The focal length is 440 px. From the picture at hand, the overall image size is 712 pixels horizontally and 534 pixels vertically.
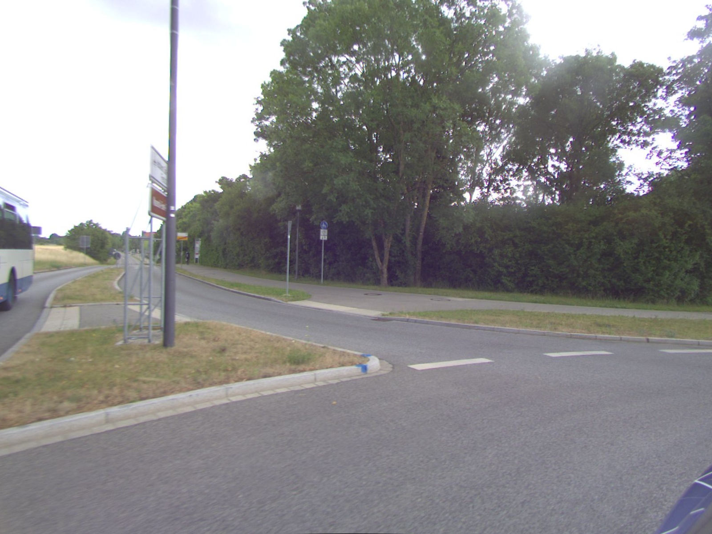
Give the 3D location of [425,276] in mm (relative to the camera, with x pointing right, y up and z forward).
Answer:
(4234, -527, 27081)

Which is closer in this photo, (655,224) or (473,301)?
(473,301)

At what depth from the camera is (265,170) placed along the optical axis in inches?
762

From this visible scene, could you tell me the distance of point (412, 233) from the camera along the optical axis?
2638cm

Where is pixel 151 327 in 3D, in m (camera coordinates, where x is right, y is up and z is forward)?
(-3.28, -0.92, 7.06)

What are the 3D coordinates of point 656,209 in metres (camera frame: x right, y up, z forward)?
(11.56, 2.13, 17.02)

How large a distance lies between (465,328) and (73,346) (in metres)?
7.75

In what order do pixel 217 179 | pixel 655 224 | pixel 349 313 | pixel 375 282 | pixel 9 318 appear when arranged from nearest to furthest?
pixel 9 318 → pixel 349 313 → pixel 655 224 → pixel 375 282 → pixel 217 179

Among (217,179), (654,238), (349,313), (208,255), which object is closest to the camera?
(349,313)

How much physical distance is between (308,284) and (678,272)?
15863mm

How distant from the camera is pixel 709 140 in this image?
1808 cm

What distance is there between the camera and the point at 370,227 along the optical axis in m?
21.3

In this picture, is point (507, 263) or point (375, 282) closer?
point (507, 263)

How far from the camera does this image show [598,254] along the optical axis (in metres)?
18.4

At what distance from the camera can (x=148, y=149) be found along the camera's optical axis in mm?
6403

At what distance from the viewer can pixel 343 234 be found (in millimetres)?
26497

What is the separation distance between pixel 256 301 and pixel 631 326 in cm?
1078

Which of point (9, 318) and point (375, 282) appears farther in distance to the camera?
point (375, 282)

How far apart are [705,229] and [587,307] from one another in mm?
7009

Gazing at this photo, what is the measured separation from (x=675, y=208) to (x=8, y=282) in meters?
22.1

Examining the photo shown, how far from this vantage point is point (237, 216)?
30.2 metres

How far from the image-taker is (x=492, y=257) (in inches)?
818

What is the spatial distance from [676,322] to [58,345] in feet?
45.9
